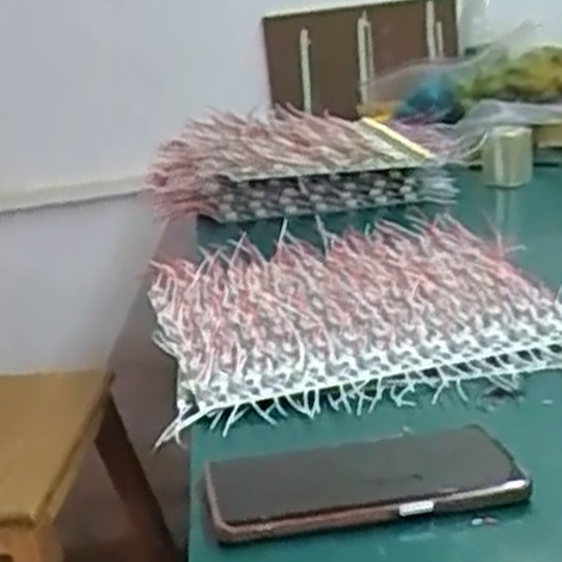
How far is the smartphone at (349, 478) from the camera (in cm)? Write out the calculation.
Edge pixels: (207, 506), (516, 462)
Actual span parallel to the image plane ≈ 16.7 cm
Span in pixels = √((516 - 207)² + (506 - 462)²) = 312 px
Focal length ≈ 950 px
Distance from the camera = focal length × actual span / span in pixels = 950 × 16.7 / 312 = 50.8 cm
